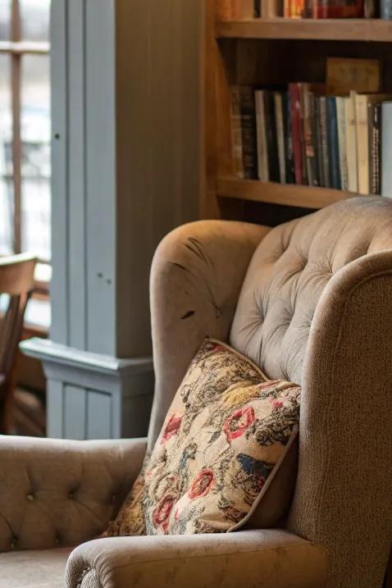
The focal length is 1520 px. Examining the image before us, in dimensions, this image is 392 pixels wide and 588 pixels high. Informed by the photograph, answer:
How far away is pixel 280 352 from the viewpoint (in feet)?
9.58

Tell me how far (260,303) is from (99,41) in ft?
2.39

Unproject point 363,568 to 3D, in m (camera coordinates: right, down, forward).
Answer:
(0.29, 0.47, 2.65)

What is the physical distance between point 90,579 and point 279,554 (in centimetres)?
33

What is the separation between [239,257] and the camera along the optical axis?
3.15 meters

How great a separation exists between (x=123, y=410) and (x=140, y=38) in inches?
32.7

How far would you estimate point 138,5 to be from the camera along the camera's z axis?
3305 millimetres

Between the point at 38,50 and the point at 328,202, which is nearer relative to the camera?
the point at 328,202

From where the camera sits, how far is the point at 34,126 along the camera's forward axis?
475cm

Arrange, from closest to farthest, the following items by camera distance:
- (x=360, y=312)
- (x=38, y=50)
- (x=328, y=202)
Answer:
1. (x=360, y=312)
2. (x=328, y=202)
3. (x=38, y=50)

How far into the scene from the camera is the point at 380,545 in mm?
2665

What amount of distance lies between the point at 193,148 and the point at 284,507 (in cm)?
109

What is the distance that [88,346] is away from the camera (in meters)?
3.48

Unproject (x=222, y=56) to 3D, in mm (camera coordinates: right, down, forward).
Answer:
(61, -542, 3458)

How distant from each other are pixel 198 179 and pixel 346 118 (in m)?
0.44

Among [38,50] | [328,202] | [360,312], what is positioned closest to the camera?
[360,312]

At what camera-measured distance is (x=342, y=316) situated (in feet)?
8.30

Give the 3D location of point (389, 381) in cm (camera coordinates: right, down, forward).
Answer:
(33, 15, 261)

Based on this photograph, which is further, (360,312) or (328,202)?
(328,202)

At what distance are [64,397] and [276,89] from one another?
871mm

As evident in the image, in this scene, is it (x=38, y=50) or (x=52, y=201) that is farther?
(x=38, y=50)

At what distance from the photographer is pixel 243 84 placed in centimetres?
349

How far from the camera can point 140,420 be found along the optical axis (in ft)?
11.3
